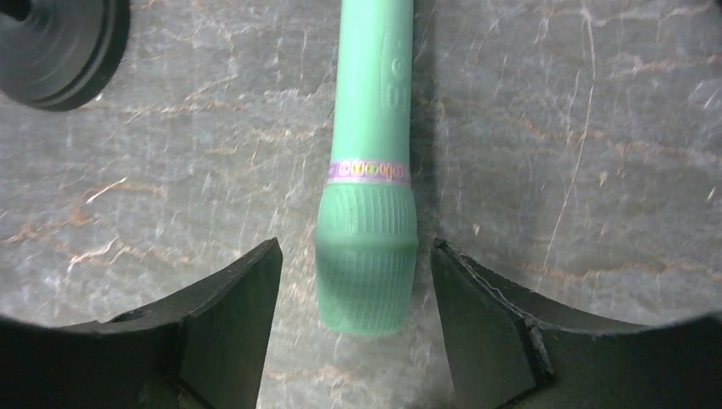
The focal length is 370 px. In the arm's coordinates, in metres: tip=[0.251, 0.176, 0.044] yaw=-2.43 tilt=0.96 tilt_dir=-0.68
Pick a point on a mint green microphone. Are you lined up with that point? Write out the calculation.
Mint green microphone: pixel (367, 239)
Going straight down, the gripper lands at: (355, 247)
Error right in the picture ≈ 0.007 m
Error up in the picture ≈ 0.003 m
Picture right, in the arm's axes = (cos(yaw), sin(yaw)) = (cos(-2.43), sin(-2.43)) = (-0.757, -0.653)
Picture up, in the arm's axes = (-sin(yaw), cos(yaw)) = (0.653, -0.757)
Move = error right · picture right + error up · picture up = 0.007 · (-0.757, -0.653) + 0.003 · (0.653, -0.757) = (-0.003, -0.007) m
Goal = tip + move = (0.251, 0.176) + (-0.003, -0.007) = (0.248, 0.169) m
Length of the move = √((-0.003)² + (-0.007)²) = 0.008 m
Lined up (within 0.02 m)? 0.008 < 0.02, so yes
